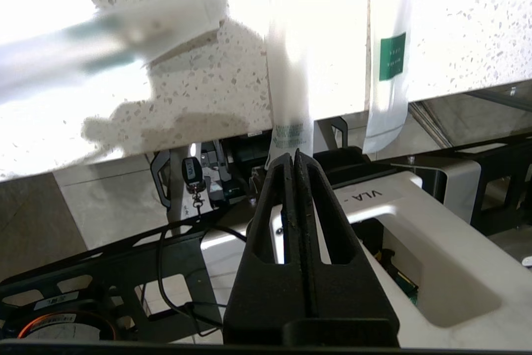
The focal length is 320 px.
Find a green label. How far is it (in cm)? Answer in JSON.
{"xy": [387, 72], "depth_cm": 22.5}
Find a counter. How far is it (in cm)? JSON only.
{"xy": [208, 102], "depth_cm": 21.7}
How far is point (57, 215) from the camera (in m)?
1.071
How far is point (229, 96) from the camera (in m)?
0.219
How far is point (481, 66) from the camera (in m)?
0.265
